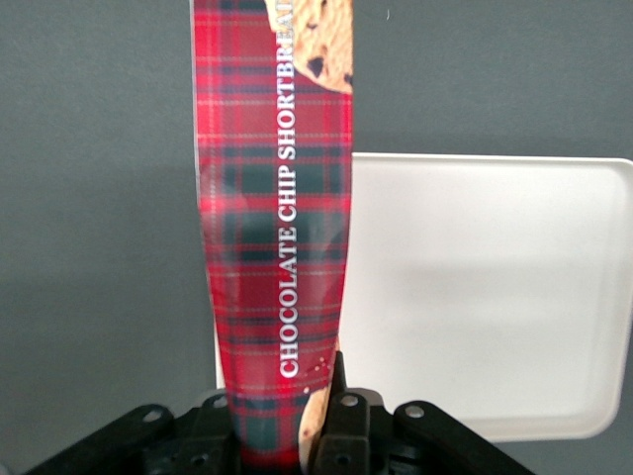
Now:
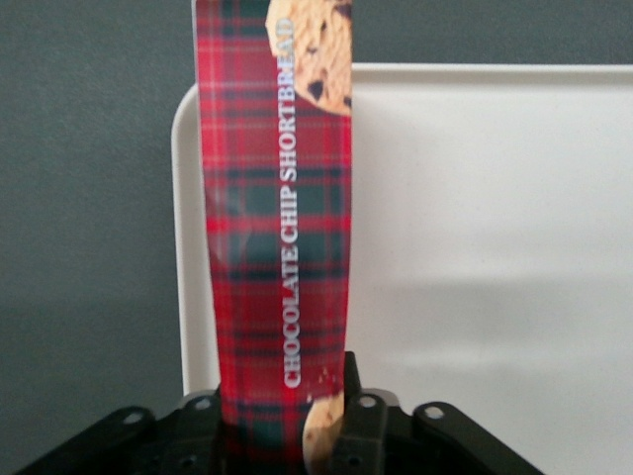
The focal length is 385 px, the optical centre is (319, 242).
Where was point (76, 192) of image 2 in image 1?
[152, 220]
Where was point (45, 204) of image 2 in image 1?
[135, 226]
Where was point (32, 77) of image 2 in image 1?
[129, 157]
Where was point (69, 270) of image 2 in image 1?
[148, 263]
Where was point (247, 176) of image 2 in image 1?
moved
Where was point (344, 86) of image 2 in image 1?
moved
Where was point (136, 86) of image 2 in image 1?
[187, 162]
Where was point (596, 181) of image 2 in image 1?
[445, 218]
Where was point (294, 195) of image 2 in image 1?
moved
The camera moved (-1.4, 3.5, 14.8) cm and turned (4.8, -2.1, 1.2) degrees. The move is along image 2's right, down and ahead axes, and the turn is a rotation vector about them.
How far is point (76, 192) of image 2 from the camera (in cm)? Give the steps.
In image 1: (152, 220)
Lens distortion: small
With the camera's turn undone = (152, 220) rotated by (-4.8, 2.1, -1.2) degrees = (169, 256)
Parallax in x = 169 − 76 = 93 px
Pixels from centre = 169 − 319 = -150 px
Depth = (focal length × move right − pixels from centre × move ahead) ÷ parallax = (385 × (-1.4) − (-150) × 14.8) ÷ 93 = (-539 − (-2220)) ÷ 93 = 1681 ÷ 93 = 18.1 cm
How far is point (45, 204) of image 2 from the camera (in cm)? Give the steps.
In image 1: (135, 226)
Lens distortion: small
With the camera's turn undone = (135, 226) rotated by (-4.8, 2.1, -1.2) degrees = (152, 262)
Parallax in x = 152 − 45 = 107 px
Pixels from centre = 152 − 319 = -167 px
Depth = (focal length × move right − pixels from centre × move ahead) ÷ parallax = (385 × (-1.4) − (-167) × 14.8) ÷ 107 = (-539 − (-2471.6)) ÷ 107 = 1932.6 ÷ 107 = 18.1 cm
